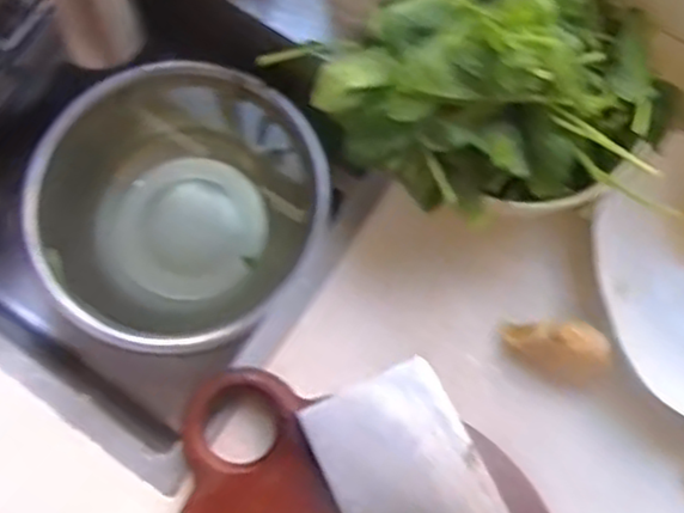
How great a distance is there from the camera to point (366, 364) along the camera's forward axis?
27.28 inches

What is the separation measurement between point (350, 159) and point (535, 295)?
0.199 metres

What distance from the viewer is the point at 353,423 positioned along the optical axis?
63.4cm

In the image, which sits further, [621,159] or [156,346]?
[156,346]

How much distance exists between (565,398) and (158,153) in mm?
488

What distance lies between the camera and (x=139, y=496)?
652 mm

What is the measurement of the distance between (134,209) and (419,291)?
14.31 inches

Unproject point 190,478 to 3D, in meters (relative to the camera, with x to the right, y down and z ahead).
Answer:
(-0.118, 0.172, 0.653)

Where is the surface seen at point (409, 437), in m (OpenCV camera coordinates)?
(0.050, 0.135, 0.638)

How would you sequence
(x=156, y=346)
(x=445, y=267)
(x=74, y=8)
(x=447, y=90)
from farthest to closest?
(x=156, y=346), (x=445, y=267), (x=447, y=90), (x=74, y=8)

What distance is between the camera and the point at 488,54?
0.560 m

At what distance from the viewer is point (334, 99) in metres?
0.612

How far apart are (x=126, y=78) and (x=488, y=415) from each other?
488 mm

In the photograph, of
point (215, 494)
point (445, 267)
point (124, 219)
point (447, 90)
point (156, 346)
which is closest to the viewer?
point (447, 90)

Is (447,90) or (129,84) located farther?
(129,84)

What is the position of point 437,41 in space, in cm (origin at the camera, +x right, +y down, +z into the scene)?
(6.3, -14.4, 55.6)

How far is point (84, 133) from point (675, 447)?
619 mm

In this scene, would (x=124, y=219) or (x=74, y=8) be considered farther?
(x=124, y=219)

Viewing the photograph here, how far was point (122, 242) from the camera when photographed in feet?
2.993

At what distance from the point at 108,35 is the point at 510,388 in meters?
0.408

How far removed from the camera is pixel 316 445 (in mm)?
631

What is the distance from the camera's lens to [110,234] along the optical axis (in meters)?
0.903

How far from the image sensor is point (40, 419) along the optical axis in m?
0.676
